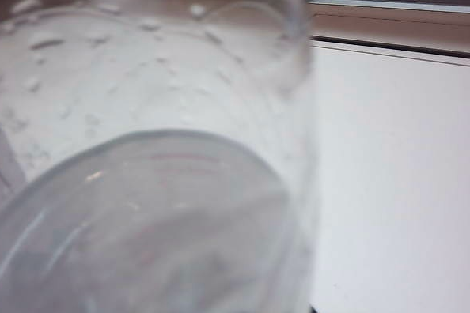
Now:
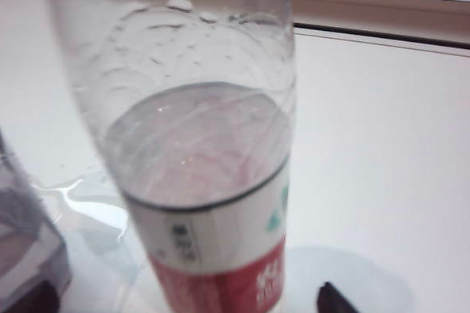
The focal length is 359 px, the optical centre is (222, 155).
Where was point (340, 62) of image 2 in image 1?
[406, 80]
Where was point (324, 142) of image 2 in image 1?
[384, 169]
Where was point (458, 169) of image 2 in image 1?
out of view
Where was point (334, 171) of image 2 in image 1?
[395, 204]
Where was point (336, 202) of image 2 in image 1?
[397, 242]
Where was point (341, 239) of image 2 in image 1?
[402, 289]
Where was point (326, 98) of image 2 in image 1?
[388, 119]
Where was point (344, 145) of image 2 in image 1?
[409, 173]
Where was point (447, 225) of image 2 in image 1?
out of view
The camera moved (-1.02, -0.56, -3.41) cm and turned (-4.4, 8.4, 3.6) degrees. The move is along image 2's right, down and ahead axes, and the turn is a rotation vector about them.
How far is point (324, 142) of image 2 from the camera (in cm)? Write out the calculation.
Same point in image 1: (384, 169)
Lens distortion: small
Without the rotation = (384, 169) rotated by (4.4, -8.4, -3.6) degrees = (324, 133)
Shift in y = 133 - 142 = -9 px, too small to triangulate
Depth by eye ≈ 30.1 cm
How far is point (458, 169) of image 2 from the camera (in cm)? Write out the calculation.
Same point in image 1: out of view, so can't triangulate
Depth by eye ≈ 26.7 cm
